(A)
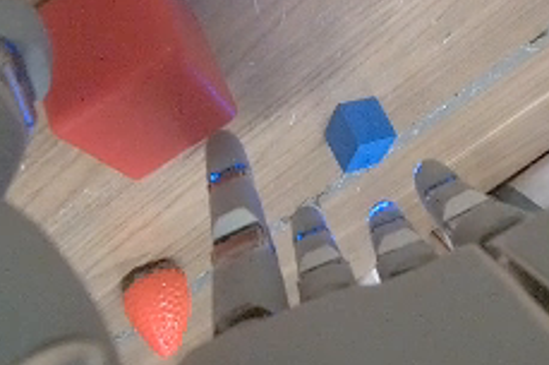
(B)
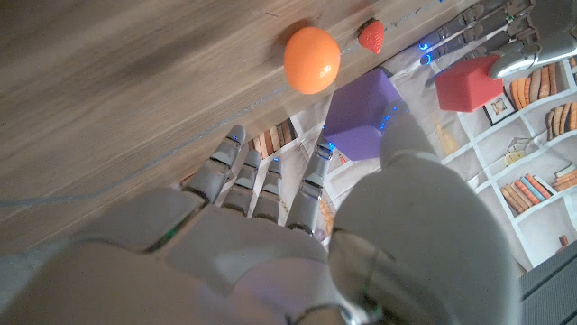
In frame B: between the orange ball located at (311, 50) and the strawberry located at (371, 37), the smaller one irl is the strawberry.
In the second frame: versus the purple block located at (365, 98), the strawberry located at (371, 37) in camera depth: farther
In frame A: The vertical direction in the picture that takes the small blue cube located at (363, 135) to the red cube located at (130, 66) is up.
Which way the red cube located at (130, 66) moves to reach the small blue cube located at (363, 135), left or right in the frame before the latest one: right.
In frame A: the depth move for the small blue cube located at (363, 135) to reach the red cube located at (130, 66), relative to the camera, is closer
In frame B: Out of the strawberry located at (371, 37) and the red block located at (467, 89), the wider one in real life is the red block.
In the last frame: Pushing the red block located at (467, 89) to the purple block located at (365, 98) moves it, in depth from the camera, closer
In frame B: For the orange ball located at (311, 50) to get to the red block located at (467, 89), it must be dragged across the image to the right.
